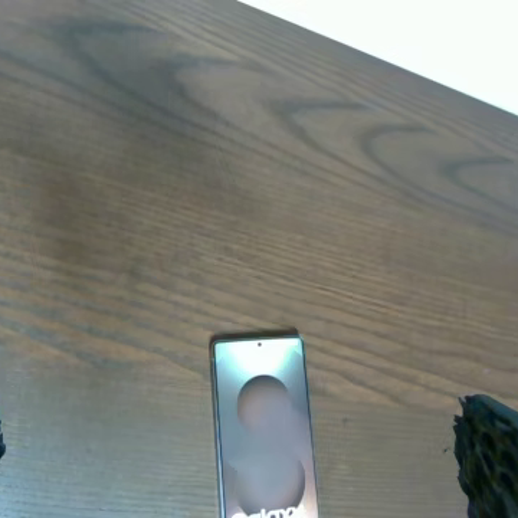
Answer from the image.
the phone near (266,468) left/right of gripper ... right
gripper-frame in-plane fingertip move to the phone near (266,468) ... 3.7 cm to the right, then 21.9 cm down
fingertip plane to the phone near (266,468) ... 17.2 cm
